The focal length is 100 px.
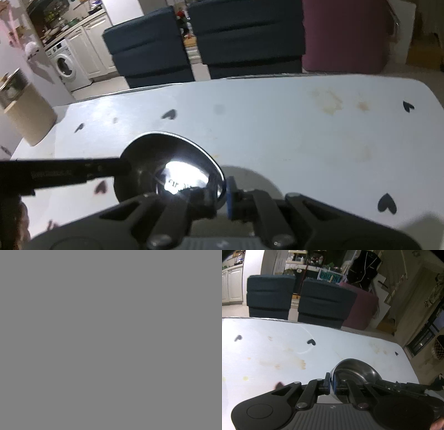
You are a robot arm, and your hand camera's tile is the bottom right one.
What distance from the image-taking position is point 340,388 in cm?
9.4

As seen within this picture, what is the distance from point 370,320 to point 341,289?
5.193 feet

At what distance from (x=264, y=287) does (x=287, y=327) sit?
47.4cm

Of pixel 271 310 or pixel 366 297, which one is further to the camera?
pixel 366 297

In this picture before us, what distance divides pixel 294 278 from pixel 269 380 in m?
0.58

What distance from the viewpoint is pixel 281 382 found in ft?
0.69

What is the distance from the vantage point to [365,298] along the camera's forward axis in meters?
1.50

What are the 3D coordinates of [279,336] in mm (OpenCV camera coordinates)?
(-167, -46, 291)

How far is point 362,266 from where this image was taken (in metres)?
1.16

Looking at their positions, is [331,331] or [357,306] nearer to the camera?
[331,331]

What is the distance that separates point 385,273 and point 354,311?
0.97 metres

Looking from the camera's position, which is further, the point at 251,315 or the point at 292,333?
the point at 251,315

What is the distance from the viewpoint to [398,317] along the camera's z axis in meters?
2.25

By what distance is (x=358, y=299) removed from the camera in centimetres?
148.9

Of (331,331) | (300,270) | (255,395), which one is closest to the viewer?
(255,395)

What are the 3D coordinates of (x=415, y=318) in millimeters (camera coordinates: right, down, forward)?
(1917, -756, 1737)

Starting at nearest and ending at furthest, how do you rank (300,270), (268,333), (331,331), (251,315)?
(268,333), (331,331), (251,315), (300,270)

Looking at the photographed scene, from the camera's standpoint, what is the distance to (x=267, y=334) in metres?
0.28

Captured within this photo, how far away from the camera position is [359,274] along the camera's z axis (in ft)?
4.16

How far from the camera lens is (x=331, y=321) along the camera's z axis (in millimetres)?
768

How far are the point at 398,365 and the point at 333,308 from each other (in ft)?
1.79

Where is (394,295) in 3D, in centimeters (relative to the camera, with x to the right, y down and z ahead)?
(129.1, -117.0, 164.8)

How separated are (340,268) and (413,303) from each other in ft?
6.20
